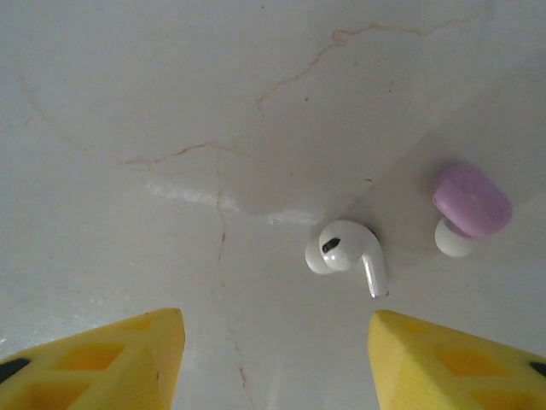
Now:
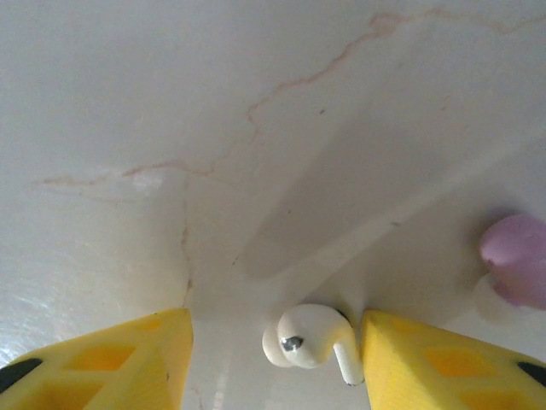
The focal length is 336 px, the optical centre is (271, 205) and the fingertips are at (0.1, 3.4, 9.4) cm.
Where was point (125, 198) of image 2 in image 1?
[178, 171]
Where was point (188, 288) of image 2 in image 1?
[223, 240]
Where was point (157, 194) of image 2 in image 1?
[199, 166]
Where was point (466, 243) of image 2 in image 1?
[423, 191]
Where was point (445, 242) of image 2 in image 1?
[407, 191]
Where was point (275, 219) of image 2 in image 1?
[282, 180]
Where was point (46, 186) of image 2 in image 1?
[127, 166]
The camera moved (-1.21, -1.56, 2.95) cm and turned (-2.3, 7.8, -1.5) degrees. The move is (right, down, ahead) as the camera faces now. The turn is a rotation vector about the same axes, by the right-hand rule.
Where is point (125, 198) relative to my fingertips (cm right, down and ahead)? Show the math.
Same point in image 1: (178, 171)
Lens distortion: small
Corrected for the turn = (178, 171) rotated by (2.3, -7.8, 1.5) degrees = (127, 152)
Disparity in y = 152 - 198 = -46 px
Pixels from centre = 152 - 205 = -53 px
Depth = (focal length · move down - pixels from centre · move ahead) / disparity = (336 · (-1.56) - (-53) · 2.95) / (-46) = (-524.16 - (-156.35)) / (-46) = -367.81 / (-46) = 8.0 cm
Right of the camera = (x - centre x) · depth / focal length = (125 - 271) · 8.0 / 336 = -3.5 cm
Down from the camera = (y - centre y) · depth / focal length = (198 - 205) · 8.0 / 336 = -0.2 cm
Offset = (right, down, depth) - fingertips = (-3.5, -0.2, 8.0) - (0.1, 3.4, 9.4) = (-3.6, -3.6, -1.4) cm
Between the fingers? no
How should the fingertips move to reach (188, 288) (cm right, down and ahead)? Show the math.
Same point in image 1: (223, 240)
Lens distortion: small
Corrected for the turn = (223, 240) rotated by (2.3, -7.8, 1.5) degrees = (175, 225)
Disparity in y = 225 - 288 = -63 px
Pixels from centre = 225 - 205 = 20 px
Depth = (focal length · move down - pixels from centre · move ahead) / disparity = (336 · (-1.56) - 20 · 2.95) / (-63) = (-524.16 - 59) / (-63) = -583.16 / (-63) = 9.3 cm
Right of the camera = (x - centre x) · depth / focal length = (188 - 271) · 9.3 / 336 = -2.3 cm
Down from the camera = (y - centre y) · depth / focal length = (288 - 205) · 9.3 / 336 = 2.3 cm
Offset = (right, down, depth) - fingertips = (-2.3, 2.3, 9.3) - (0.1, 3.4, 9.4) = (-2.4, -1.1, -0.1) cm
Between the fingers? maybe
